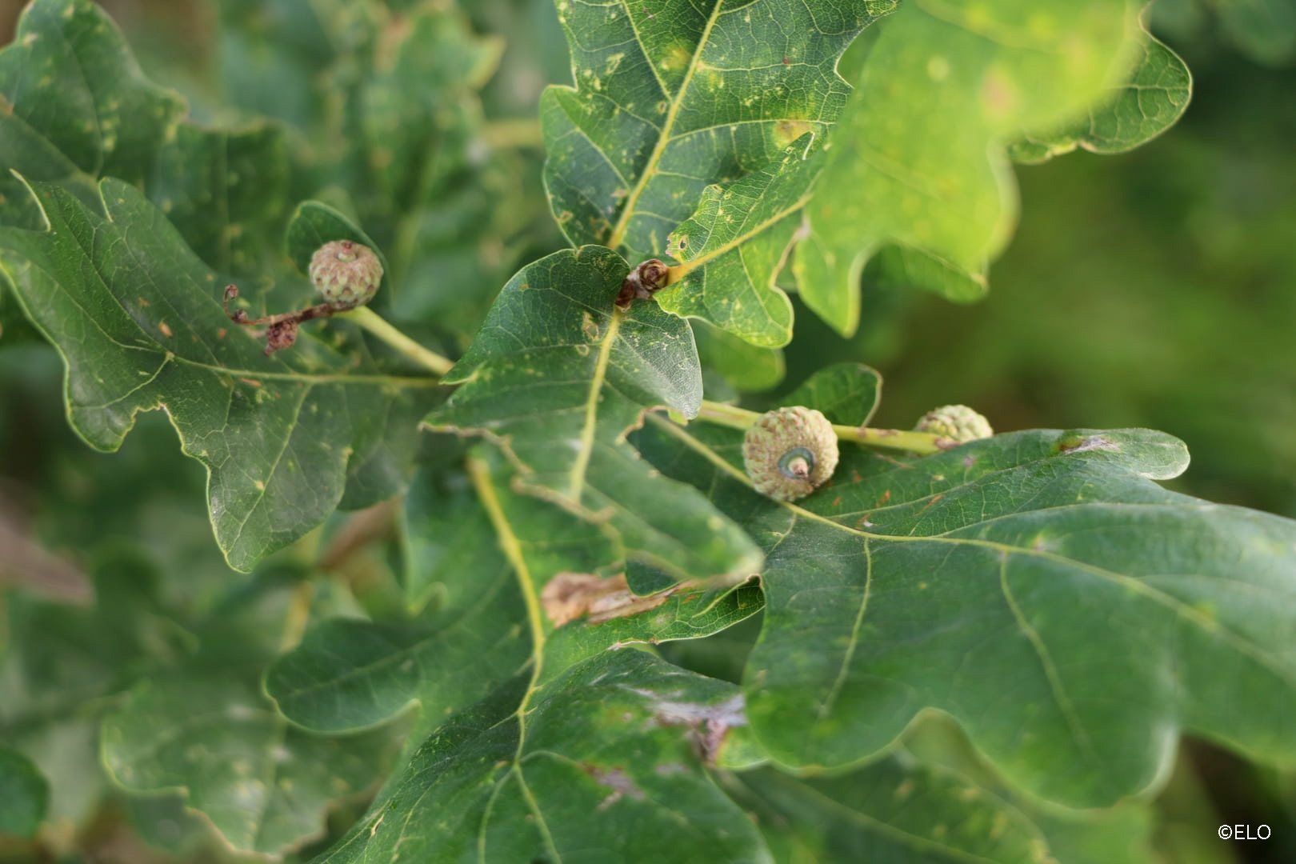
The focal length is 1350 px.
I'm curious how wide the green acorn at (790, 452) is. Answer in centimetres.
About 1.2 cm
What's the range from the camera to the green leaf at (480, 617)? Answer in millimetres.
About 191 mm
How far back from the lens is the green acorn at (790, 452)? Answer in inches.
About 6.7 in
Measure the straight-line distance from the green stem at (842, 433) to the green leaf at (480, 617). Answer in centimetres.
About 5.8 cm
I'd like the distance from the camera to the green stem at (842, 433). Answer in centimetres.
About 17.7 cm
